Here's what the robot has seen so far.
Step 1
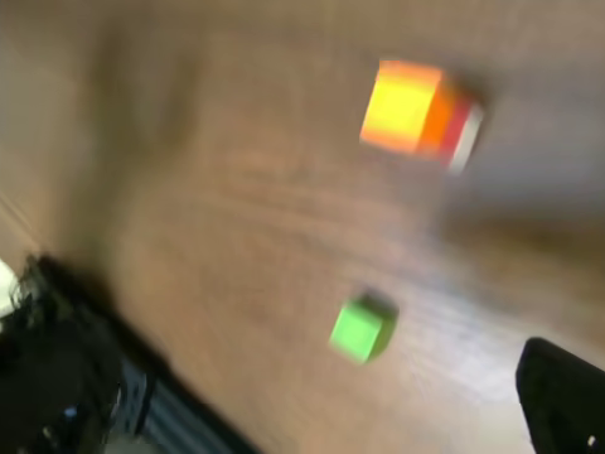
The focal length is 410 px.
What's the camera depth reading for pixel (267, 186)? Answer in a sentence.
The scene depth at pixel (267, 186) is 29.6 centimeters.

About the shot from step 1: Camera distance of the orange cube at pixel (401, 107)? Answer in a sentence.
The distance from the camera to the orange cube at pixel (401, 107) is 16.6 centimeters.

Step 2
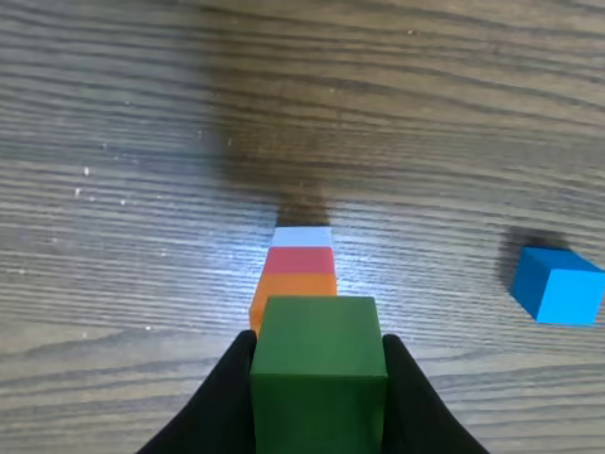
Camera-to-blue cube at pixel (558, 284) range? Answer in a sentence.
Looking through the camera, the blue cube at pixel (558, 284) is about 16.9 centimeters away.

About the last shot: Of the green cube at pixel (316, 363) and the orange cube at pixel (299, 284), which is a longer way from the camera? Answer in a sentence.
Between the green cube at pixel (316, 363) and the orange cube at pixel (299, 284), the one lying at greater depth is the orange cube.

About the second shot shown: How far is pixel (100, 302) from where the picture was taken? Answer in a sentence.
The estimated depth of pixel (100, 302) from the camera is 20.5 centimeters.

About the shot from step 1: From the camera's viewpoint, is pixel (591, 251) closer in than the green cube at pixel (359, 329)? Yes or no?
Yes.

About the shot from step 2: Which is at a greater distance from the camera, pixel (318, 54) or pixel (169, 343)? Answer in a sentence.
Looking at pixel (318, 54) and pixel (169, 343), the one further back is pixel (169, 343).

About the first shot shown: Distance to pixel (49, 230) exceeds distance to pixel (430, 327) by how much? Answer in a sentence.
The front-to-back separation from pixel (430, 327) back to pixel (49, 230) is 24.4 centimeters.

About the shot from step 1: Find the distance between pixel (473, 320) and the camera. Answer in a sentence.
Pixel (473, 320) sits 21.8 centimeters from the camera.

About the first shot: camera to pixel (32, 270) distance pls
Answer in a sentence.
Looking through the camera, pixel (32, 270) is about 47.2 centimeters away.

